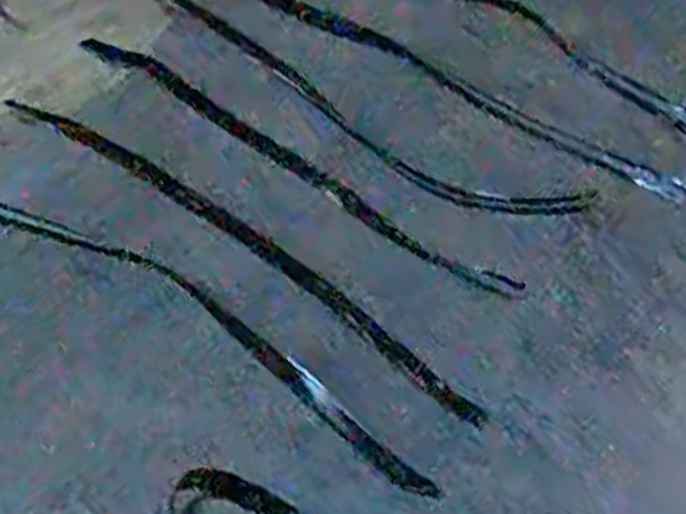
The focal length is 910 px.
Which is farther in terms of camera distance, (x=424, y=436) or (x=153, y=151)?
(x=153, y=151)

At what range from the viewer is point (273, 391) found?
2.084ft

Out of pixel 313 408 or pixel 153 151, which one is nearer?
pixel 313 408

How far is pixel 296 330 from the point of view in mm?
653

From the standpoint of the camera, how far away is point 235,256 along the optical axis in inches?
26.75

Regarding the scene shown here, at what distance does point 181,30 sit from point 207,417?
390 mm

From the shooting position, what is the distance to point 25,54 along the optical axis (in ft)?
2.807

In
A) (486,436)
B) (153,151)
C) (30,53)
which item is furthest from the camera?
(30,53)

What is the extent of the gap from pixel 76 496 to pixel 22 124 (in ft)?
1.169

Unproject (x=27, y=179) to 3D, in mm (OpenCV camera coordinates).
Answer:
(-258, -63, 738)

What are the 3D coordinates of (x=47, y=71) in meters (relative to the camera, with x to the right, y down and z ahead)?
(-0.274, -0.173, 0.838)

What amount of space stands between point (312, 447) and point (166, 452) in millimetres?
99

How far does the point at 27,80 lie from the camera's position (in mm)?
836

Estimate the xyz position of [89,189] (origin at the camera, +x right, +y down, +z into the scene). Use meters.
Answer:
(-0.204, -0.054, 0.726)

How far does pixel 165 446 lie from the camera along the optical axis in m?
0.614

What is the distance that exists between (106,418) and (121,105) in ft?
0.918

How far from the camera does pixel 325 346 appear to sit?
0.647m

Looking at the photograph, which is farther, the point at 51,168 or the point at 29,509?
the point at 51,168

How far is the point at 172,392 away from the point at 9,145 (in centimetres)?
28.8

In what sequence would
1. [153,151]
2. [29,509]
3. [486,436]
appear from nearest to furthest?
[29,509] → [486,436] → [153,151]

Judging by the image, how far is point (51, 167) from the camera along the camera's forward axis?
74.5 centimetres

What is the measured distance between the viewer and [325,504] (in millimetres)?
578

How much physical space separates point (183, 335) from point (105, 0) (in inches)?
15.15
